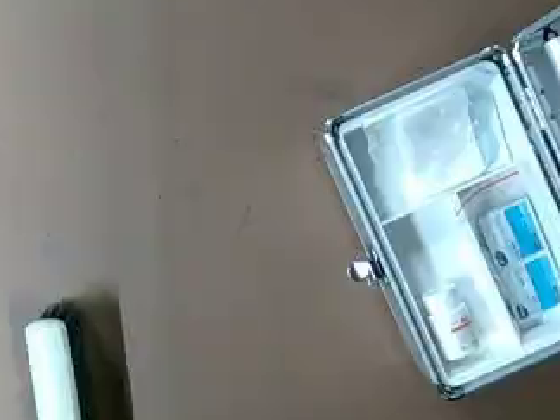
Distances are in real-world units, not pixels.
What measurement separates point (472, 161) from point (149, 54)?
32.4cm

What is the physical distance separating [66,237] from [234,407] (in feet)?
0.772

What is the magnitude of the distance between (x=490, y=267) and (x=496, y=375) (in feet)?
0.295

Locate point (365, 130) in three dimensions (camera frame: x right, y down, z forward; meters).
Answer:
(0.069, -0.064, 0.543)

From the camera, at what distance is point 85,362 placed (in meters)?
0.659

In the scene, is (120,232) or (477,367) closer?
(477,367)

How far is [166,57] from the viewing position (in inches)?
25.89

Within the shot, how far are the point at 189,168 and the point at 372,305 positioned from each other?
0.224 meters

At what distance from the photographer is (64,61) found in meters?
0.659

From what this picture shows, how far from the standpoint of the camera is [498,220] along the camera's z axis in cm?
56.0

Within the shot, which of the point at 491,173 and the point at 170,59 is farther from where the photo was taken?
the point at 170,59

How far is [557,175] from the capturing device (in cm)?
53.9

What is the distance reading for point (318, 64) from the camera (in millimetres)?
656

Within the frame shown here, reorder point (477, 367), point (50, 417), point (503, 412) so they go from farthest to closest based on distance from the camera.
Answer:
point (503, 412) → point (50, 417) → point (477, 367)

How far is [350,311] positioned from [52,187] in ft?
1.038

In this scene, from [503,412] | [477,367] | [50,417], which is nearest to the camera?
[477,367]

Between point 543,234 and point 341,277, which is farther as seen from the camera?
point 341,277

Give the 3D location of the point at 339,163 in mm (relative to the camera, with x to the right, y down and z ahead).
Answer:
(48, -37, 544)

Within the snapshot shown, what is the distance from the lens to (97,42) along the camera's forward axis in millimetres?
659

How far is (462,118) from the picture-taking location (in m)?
0.546

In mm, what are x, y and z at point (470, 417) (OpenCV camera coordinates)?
(190, 206, 654)

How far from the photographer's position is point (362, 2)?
655 mm

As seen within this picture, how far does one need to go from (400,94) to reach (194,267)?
26.2cm
